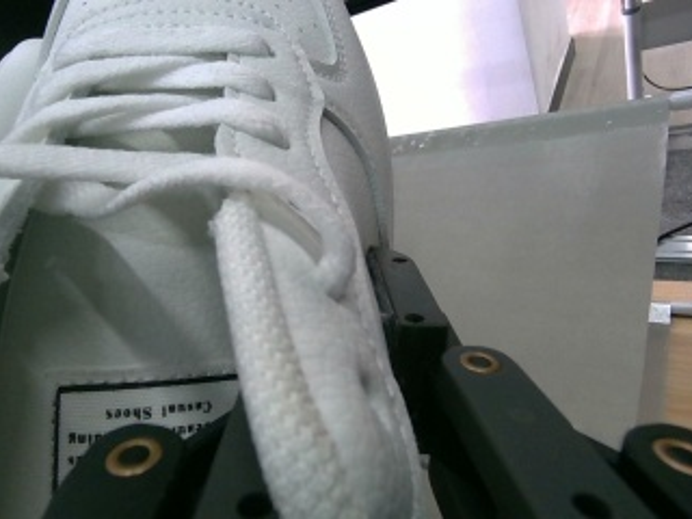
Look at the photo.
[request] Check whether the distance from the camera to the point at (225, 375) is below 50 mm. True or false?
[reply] false
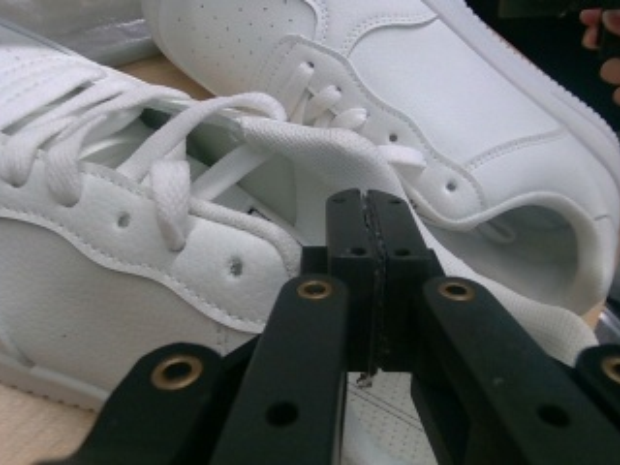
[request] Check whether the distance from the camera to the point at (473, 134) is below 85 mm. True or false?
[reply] false
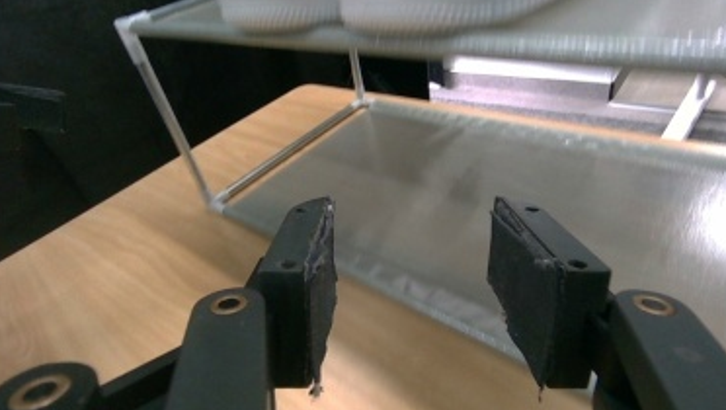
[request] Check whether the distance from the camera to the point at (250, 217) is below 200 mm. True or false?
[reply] false
